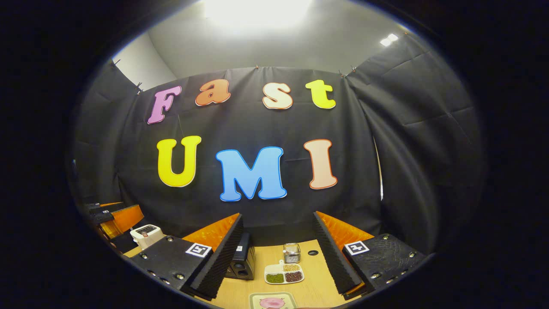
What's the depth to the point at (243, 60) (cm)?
120.6 cm.
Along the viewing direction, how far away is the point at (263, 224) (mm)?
640 mm.
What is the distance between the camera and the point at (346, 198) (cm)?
70.4 cm.
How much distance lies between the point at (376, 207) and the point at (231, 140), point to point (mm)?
1012 mm.
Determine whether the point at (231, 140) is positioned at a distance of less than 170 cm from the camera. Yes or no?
Yes.
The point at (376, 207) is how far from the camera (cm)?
66.7 cm.
